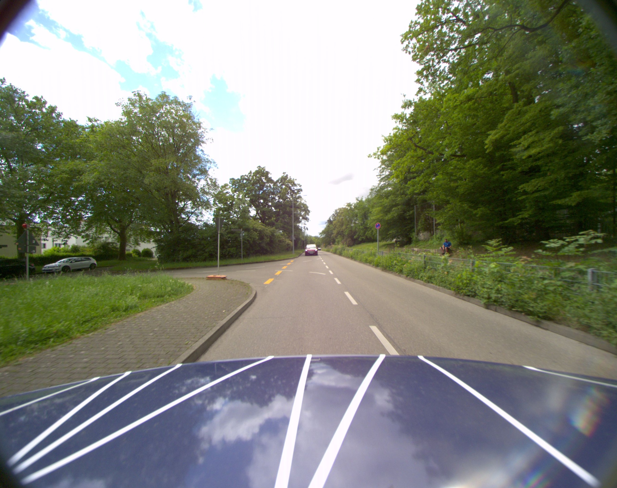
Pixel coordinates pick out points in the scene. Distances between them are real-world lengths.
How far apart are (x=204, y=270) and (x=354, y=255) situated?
13207mm

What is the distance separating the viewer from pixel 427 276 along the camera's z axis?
765 cm

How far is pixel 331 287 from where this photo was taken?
8593 mm

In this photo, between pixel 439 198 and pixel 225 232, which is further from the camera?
pixel 225 232

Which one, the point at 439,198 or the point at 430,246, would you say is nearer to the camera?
the point at 439,198

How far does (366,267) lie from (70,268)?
29260 mm

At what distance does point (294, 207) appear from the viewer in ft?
119

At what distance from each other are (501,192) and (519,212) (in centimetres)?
150

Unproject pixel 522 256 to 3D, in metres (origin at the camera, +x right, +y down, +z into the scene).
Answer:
(11.73, 0.57, 11.93)

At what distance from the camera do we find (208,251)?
69.1 ft

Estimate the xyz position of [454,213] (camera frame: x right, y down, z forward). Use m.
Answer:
(10.04, -2.31, 15.04)

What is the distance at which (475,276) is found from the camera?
228 inches

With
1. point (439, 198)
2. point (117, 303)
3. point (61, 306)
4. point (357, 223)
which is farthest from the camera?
point (357, 223)

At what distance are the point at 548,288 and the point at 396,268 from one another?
6.48m

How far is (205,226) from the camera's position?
80.8 ft

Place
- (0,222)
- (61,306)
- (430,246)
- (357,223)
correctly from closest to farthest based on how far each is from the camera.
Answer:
(61,306) → (0,222) → (430,246) → (357,223)

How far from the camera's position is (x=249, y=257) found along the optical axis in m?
24.5

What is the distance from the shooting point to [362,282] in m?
9.41

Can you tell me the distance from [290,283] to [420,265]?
230 inches

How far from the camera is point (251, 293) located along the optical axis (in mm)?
7554

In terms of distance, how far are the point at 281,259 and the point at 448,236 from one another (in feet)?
51.7

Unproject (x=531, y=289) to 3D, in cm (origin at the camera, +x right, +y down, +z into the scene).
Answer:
(427, 83, 417)
